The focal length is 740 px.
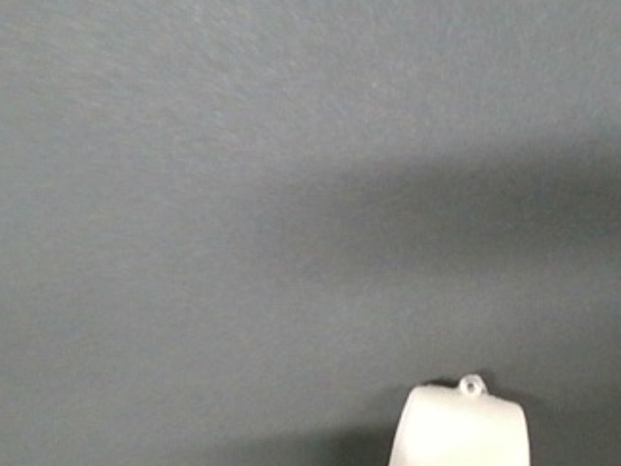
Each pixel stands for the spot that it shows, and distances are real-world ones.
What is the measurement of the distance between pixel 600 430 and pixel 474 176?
0.084 m

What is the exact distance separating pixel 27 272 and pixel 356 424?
0.338 ft

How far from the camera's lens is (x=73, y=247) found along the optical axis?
21.6 centimetres

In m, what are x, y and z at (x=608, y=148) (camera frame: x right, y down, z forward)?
(0.079, -0.023, 0.191)

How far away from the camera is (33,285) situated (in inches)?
8.64

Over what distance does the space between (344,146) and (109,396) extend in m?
0.101

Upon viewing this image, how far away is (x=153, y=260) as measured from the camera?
8.40 inches

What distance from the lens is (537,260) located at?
199 mm

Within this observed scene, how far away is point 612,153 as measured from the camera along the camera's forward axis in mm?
191

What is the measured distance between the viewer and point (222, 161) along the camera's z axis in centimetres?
20.6

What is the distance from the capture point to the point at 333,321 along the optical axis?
21.0cm

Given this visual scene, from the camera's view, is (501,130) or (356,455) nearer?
(501,130)

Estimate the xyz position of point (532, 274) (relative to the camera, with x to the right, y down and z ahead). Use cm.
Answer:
(6.1, 1.1, 20.0)

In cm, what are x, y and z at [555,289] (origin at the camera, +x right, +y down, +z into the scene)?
(6.8, 1.6, 19.9)

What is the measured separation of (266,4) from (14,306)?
111 millimetres

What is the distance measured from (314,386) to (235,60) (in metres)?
0.092

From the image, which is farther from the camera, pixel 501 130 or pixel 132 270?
pixel 132 270

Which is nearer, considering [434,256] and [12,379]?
[434,256]

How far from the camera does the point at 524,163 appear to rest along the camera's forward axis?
19.5 centimetres

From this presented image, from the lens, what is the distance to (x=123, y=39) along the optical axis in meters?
0.203

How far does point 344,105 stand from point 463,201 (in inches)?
1.59
